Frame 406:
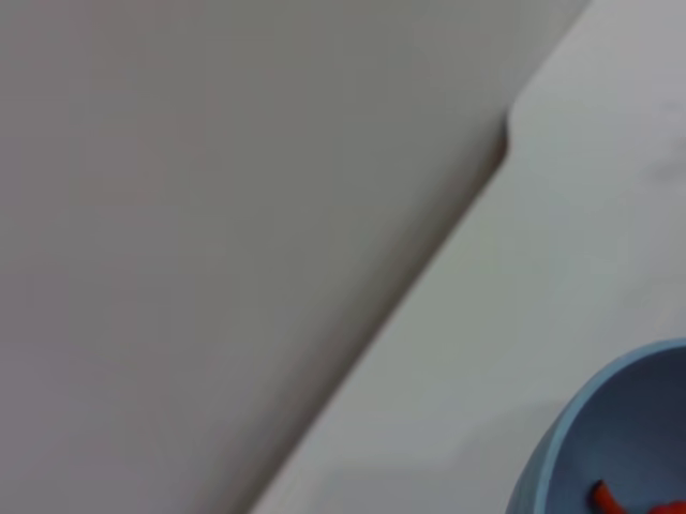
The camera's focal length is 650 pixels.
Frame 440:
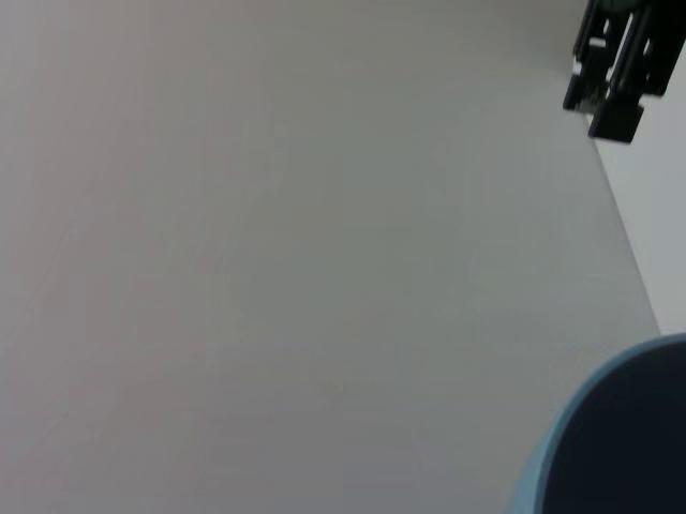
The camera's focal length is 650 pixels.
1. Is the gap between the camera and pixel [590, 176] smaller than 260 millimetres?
no
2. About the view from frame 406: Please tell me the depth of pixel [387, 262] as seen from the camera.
426 millimetres
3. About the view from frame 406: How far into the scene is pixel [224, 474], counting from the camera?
373 millimetres
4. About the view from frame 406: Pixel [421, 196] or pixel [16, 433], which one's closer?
pixel [16, 433]
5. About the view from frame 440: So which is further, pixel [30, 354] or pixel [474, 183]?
pixel [474, 183]
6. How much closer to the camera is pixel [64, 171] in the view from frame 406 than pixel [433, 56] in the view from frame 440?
461 millimetres
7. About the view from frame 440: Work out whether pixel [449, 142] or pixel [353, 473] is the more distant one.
pixel [449, 142]
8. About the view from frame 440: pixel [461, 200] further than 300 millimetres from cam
yes
